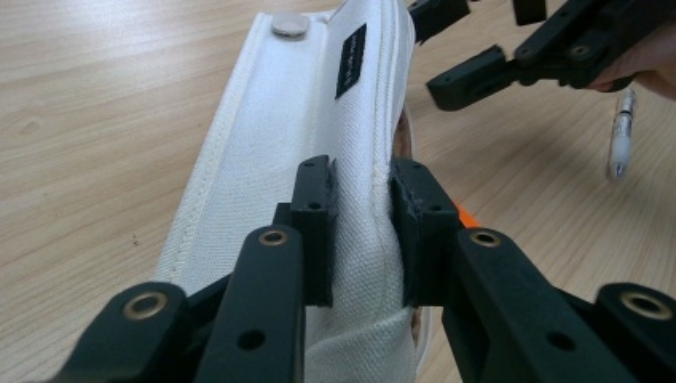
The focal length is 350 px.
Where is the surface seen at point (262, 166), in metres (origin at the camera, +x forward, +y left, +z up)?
(0.190, 0.042, 0.014)

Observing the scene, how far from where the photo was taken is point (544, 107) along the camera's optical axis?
0.302m

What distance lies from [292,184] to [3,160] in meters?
0.141

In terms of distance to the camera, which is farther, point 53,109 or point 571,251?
point 571,251

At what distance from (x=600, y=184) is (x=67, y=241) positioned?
338mm

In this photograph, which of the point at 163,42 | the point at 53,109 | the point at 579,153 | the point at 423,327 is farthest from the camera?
the point at 579,153

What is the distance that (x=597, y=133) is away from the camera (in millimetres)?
298

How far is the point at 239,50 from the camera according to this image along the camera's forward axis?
0.834 ft

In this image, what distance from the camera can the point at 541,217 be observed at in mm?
226

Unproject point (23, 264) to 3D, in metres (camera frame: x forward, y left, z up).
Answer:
(0.145, 0.133, -0.031)

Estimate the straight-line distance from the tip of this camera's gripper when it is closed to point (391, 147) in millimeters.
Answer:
19

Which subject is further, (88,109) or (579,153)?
(579,153)

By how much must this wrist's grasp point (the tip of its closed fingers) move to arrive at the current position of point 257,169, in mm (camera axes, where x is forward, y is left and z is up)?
(77, 54, 14)

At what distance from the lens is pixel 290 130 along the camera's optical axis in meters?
0.202

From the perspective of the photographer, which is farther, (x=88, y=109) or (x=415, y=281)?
(x=88, y=109)

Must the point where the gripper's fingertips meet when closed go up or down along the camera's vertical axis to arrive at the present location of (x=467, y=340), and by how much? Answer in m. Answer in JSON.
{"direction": "down", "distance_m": 0.029}

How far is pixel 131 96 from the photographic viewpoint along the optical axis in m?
0.208

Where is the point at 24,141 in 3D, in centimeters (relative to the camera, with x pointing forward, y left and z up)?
(17.6, 16.1, 2.6)

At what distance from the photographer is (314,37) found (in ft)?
0.825

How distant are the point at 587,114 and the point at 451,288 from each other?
321mm

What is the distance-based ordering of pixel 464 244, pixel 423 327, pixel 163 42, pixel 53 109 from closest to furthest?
pixel 464 244
pixel 423 327
pixel 53 109
pixel 163 42

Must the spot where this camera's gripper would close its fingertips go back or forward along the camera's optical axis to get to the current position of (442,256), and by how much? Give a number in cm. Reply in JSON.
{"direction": "back", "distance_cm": 2.8}

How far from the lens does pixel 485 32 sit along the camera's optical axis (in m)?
0.356

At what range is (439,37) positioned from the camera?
329 mm

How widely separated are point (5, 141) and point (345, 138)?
0.178 m

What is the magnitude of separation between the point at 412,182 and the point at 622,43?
144 mm

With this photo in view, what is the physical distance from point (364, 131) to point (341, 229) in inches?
1.53
